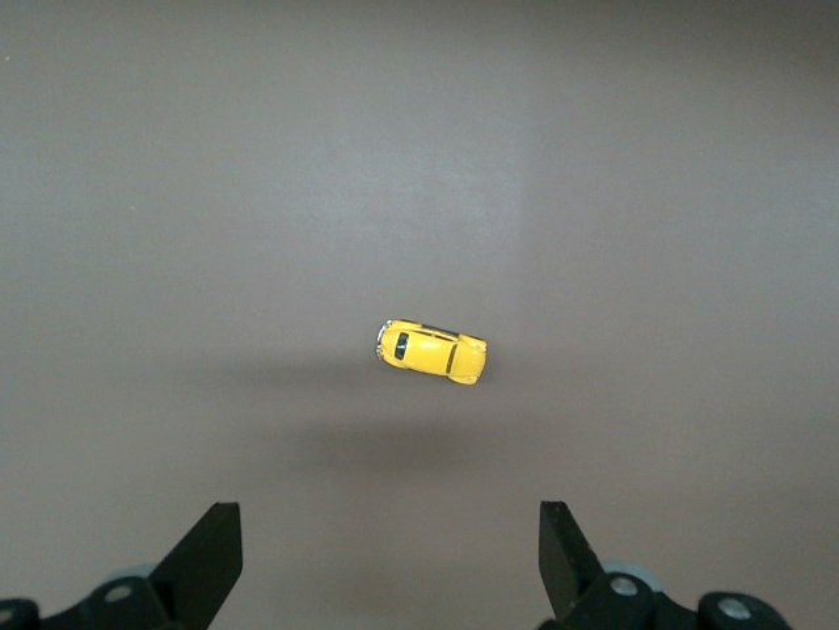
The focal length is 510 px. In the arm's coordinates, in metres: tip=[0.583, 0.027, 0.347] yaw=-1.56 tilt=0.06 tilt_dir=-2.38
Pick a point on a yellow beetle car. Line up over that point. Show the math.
Yellow beetle car: at (407, 344)
Going straight down, the gripper lands at: (398, 341)
Gap right in the picture ≈ 0.008 m
Gap up in the picture ≈ -0.003 m
Picture right, in the arm's axes = (cos(yaw), sin(yaw)) = (cos(-1.56), sin(-1.56)) = (0.011, -1.000)
Picture up, in the arm's axes = (-sin(yaw), cos(yaw)) = (1.000, 0.011)
Move = gap right × picture right + gap up × picture up = 0.008 × (0.011, -1.000) + (-0.003) × (1.000, 0.011) = (-0.003, -0.008) m
Target = tip + move = (0.583, 0.027) + (-0.003, -0.008) = (0.580, 0.019) m
Distance to move = √((-0.003)² + (-0.008)²) = 0.009 m
Lined up before moving (within 0.02 m)? 0.009 < 0.02, so yes
